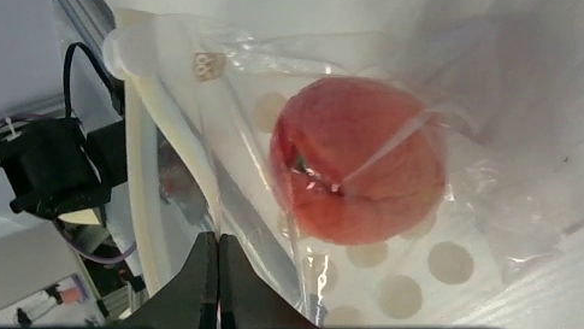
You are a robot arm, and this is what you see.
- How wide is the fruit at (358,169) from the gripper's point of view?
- Roughly 2.4 inches
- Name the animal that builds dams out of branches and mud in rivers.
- Beavers build dams out of branches and mud.
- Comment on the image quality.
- The image is somewhat soft and grainy, with bright glare on the plastic.
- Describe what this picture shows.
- A round reddish fruit that looks like a peach or nectarine sits in a clear plastic bag on a pale surface with round spots, with dark gripper fingers at the bottom edge and black equipment and cables at the left.
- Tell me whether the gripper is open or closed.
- The gripper looks closed, with its dark fingers together at the bottom edge.
